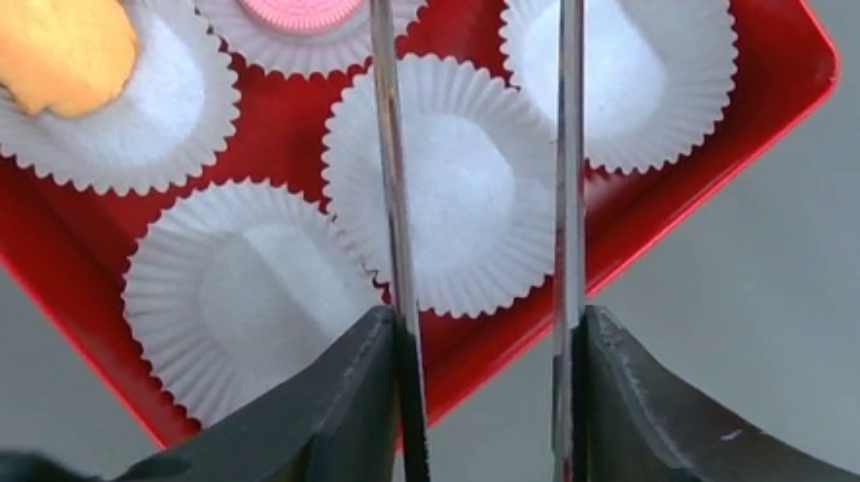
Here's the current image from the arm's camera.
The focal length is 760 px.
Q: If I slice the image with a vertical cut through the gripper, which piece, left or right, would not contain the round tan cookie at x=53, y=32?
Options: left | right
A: right
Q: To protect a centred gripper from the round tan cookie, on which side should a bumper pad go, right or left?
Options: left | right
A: left
